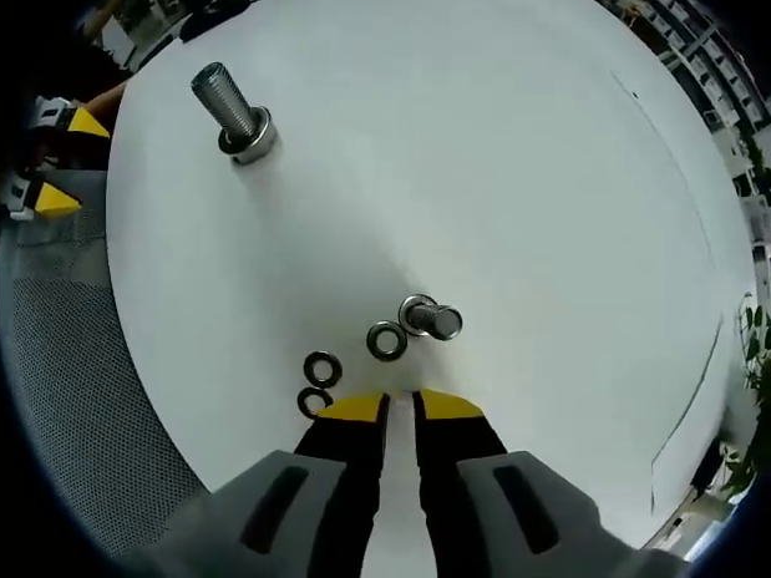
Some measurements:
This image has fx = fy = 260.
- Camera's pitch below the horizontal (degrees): 86
